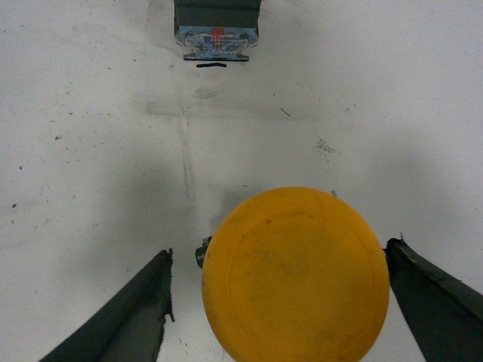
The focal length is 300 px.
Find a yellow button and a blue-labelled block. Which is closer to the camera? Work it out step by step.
Yellow button: pixel (294, 275), depth ≈ 7.3 cm
Blue-labelled block: pixel (215, 38), depth ≈ 13.2 cm
Depths: 7.3 < 13.2
Answer: yellow button
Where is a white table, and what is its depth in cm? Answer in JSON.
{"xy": [91, 151], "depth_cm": 13.7}
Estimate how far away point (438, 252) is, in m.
0.148
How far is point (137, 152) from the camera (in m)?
0.139
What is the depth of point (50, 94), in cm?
14.0
